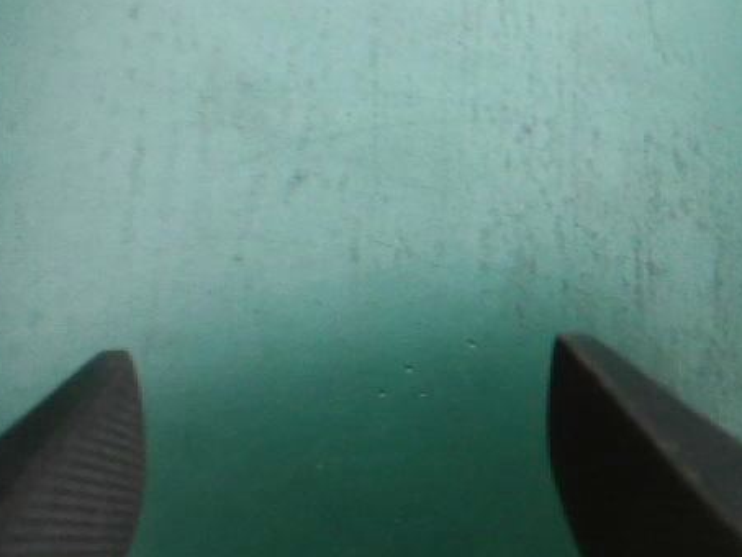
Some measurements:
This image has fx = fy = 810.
Input: Tell me how much farther the gripper must advance to line up with the smooth teal-green cover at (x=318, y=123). Roughly is fine.
Output: 188 mm
Input: how much to nudge the hand left or right for the smooth teal-green cover
Roughly is fine.
Output: left 6 mm
